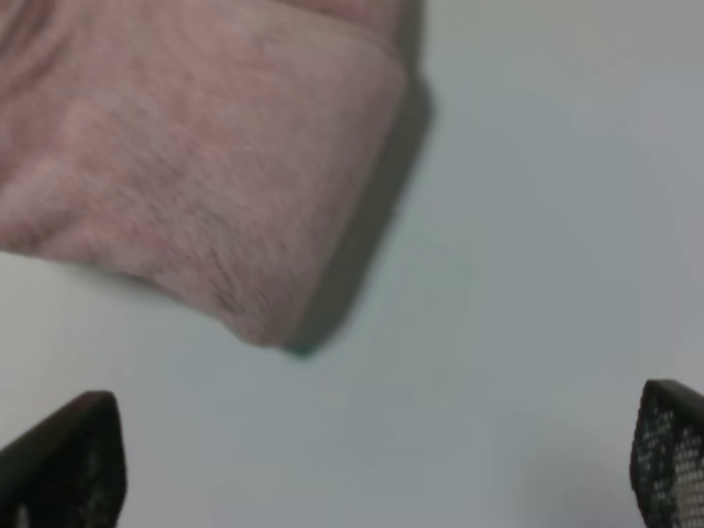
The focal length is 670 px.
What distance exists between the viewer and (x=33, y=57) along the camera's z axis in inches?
11.02

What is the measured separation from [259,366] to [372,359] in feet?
0.187

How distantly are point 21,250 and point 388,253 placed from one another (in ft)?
0.542

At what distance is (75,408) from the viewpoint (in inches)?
4.40

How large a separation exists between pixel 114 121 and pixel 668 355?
27.6 cm

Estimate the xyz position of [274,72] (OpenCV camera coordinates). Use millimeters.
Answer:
(-36, -87, 302)

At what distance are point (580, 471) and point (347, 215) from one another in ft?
0.549

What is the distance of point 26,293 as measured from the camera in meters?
0.342

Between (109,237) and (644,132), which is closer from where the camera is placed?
(109,237)

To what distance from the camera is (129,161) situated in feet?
0.929

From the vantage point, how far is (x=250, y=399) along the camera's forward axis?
1.101ft

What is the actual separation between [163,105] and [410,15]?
133mm

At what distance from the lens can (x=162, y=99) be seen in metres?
0.290

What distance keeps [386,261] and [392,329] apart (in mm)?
34

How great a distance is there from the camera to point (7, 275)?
1.123ft

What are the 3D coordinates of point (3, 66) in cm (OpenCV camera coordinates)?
(-14.3, -8.1, 27.6)

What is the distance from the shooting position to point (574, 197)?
0.332 m

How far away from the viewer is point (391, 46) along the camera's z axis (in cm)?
31.3

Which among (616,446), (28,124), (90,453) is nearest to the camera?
(90,453)

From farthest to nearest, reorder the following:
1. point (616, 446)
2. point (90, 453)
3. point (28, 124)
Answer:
point (616, 446) → point (28, 124) → point (90, 453)

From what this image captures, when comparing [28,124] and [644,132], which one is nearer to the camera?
[28,124]

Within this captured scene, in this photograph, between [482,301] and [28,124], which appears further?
[482,301]

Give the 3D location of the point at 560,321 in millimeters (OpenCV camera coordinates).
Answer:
(101, 27, 330)
